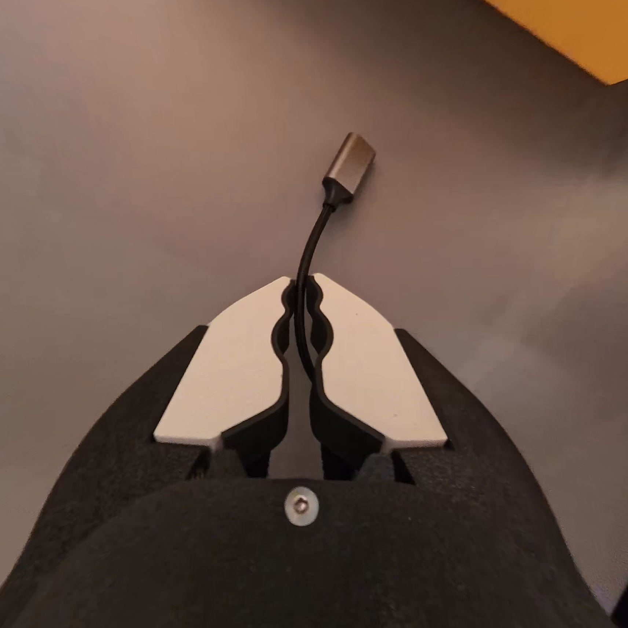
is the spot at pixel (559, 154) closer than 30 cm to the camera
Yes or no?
yes
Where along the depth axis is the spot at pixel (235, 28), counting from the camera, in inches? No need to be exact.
5 in
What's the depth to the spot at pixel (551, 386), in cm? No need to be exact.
21 cm
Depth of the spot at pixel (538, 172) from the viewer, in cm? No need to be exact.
18 cm
